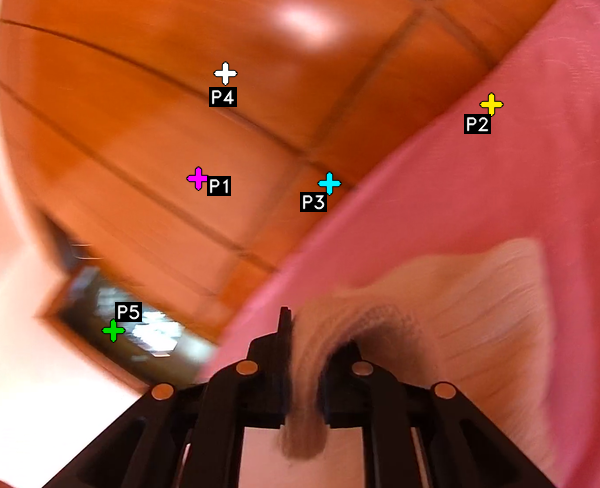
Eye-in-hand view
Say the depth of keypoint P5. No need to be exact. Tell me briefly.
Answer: Around 2631 mm.
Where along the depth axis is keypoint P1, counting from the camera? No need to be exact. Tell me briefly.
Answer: Close to 667 mm.
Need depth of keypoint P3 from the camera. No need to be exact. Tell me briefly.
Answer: Roughly 579 mm from the viewpoint.
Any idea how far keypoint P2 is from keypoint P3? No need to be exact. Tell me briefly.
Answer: Estimated: 377 mm.
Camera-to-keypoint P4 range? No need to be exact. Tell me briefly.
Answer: Roughly 476 mm from the viewpoint.
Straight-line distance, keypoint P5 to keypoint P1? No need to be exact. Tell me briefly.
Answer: Roughly 3071 mm in a straight line.
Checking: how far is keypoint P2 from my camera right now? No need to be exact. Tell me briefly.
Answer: Its depth is about 258 mm.
